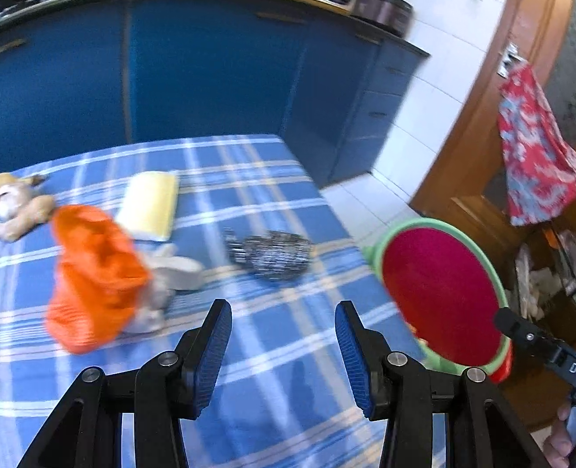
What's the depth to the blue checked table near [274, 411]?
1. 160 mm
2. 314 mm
1.
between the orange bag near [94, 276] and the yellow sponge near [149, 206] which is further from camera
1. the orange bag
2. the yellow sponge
2.
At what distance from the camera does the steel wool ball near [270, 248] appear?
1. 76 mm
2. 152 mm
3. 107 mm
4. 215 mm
4.
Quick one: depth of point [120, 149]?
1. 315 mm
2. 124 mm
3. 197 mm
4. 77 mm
1.
